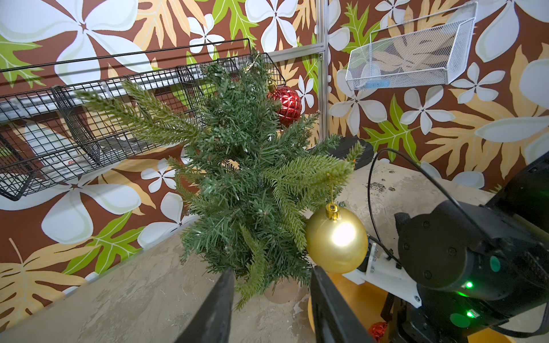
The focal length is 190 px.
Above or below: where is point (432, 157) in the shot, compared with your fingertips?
above
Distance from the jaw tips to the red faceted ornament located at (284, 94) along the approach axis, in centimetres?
19.7 cm
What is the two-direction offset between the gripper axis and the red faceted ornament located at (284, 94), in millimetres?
15 mm to the right and 57 mm up
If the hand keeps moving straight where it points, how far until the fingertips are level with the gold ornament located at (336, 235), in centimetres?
6.0 cm
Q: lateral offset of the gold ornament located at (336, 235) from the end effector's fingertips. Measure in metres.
0.053 m to the right
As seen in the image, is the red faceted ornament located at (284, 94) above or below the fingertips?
above
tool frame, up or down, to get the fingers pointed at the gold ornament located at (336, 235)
down
